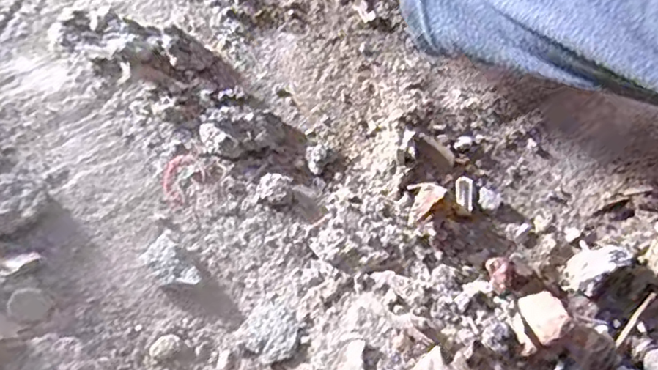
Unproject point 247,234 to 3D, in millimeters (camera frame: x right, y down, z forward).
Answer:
(-69, 42, 479)

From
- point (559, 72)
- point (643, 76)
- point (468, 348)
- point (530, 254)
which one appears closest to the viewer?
point (643, 76)

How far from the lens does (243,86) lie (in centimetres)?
53.1

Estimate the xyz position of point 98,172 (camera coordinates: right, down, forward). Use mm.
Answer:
(-204, -11, 506)

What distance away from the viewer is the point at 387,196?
48.6 cm

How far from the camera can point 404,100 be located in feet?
1.704

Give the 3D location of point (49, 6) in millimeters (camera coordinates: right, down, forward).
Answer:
(-273, -174, 559)

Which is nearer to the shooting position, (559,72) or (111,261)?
(559,72)

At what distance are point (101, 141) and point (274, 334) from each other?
23.8 cm

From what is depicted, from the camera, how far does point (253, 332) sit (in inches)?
17.44

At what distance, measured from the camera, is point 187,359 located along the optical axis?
45.0cm

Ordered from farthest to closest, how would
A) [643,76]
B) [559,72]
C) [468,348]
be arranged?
[468,348], [559,72], [643,76]

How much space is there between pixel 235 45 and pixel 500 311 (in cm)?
34.1

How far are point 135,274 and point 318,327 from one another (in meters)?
0.166

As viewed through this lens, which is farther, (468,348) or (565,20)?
(468,348)

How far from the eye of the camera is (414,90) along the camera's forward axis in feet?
1.714

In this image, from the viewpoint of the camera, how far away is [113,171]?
1.663ft

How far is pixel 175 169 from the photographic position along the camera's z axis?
501 millimetres

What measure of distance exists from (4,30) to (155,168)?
0.215m

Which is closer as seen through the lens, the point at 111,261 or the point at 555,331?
the point at 555,331

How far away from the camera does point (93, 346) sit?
0.450 metres

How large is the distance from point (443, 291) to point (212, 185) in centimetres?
21.4

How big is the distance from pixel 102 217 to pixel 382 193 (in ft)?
0.801
